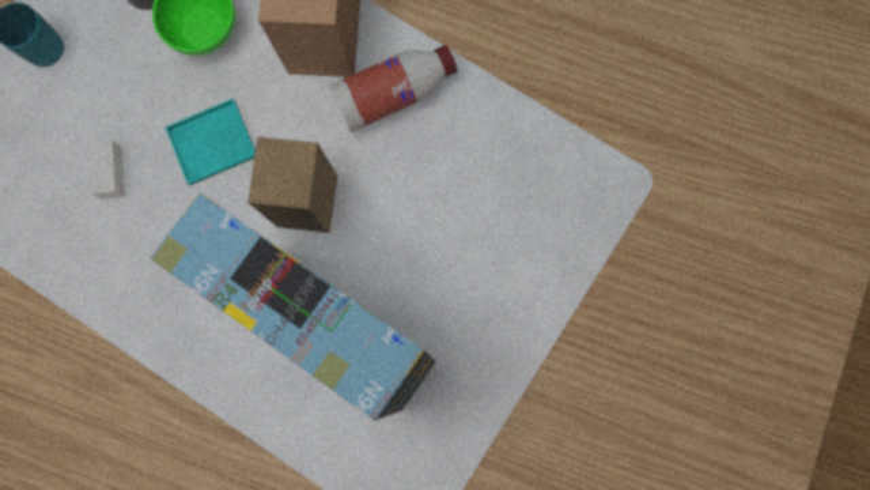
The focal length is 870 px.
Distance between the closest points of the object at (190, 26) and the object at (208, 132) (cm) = 5
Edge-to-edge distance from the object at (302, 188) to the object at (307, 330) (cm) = 2
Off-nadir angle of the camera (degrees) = 10
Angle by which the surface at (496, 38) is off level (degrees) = 0
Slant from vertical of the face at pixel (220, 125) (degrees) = 90
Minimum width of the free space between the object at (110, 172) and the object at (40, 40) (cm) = 10
